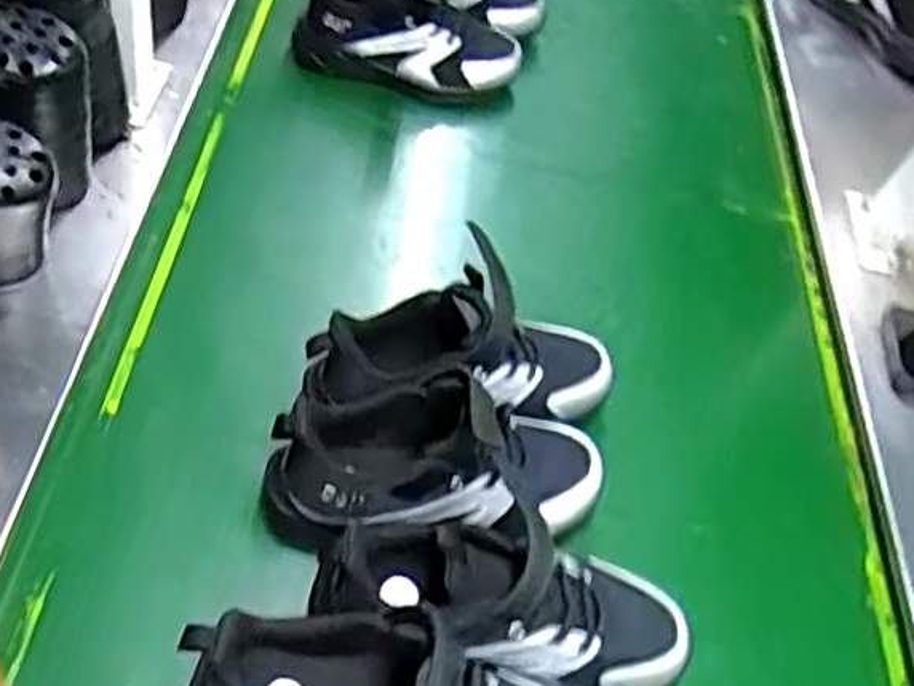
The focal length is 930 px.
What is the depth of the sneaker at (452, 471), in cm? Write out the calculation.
Edge pixels: (260, 482), (602, 458)
Physical size across the line of sight ≈ 21.5 cm
Size in the image = sqrt((602 - 260)^2 + (482 - 458)^2) = 343 px
Distance = focal length * physical size / size in the image = 930 * 21.5 / 343 = 58.3 cm
